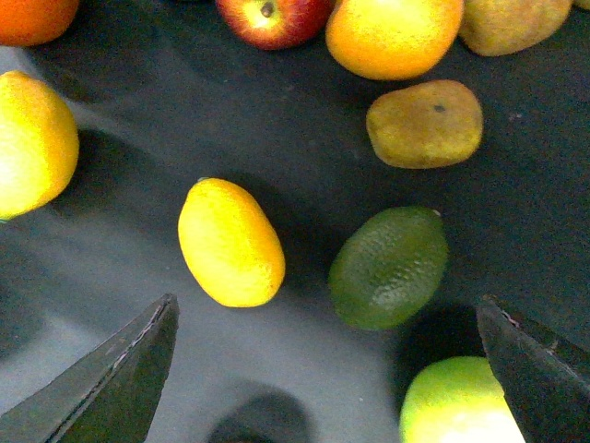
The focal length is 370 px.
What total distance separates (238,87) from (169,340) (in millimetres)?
206

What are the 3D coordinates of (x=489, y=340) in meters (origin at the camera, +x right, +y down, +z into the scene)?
(0.051, 0.030, 0.095)

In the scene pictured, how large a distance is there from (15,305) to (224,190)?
0.166m

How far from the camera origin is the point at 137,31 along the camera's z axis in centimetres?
26.8

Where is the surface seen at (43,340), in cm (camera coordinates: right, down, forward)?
(-16.2, 7.4, 23.4)

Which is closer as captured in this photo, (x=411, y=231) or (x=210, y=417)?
(x=411, y=231)

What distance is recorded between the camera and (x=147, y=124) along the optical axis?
0.256 m

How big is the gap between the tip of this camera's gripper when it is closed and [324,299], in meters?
0.131

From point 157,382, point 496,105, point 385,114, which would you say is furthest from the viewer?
point 496,105

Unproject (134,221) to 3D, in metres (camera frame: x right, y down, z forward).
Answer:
(-0.108, -0.003, 0.245)

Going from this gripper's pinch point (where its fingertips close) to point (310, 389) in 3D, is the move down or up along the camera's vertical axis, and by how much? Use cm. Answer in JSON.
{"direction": "down", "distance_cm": 7.6}

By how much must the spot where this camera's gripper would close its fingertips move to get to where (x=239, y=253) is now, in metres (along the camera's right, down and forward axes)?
(-0.037, -0.008, 0.091)

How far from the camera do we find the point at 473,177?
0.238m

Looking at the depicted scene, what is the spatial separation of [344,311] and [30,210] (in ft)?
0.728

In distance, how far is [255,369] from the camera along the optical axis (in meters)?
0.223

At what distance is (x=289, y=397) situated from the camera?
21.9cm

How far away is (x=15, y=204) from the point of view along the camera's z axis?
214 millimetres

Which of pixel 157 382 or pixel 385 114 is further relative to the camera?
pixel 385 114

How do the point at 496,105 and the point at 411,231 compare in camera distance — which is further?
the point at 496,105

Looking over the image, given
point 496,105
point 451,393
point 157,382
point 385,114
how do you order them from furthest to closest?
point 496,105
point 385,114
point 451,393
point 157,382

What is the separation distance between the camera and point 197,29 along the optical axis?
0.266 metres

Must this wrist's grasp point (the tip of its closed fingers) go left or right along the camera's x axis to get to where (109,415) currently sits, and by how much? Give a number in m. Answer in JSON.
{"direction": "left", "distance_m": 0.043}

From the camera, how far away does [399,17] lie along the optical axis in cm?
20.0

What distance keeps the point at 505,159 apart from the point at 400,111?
3.34 inches

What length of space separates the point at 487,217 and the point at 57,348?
288mm

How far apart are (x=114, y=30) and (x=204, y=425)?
280 millimetres

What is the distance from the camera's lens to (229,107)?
10.03 inches
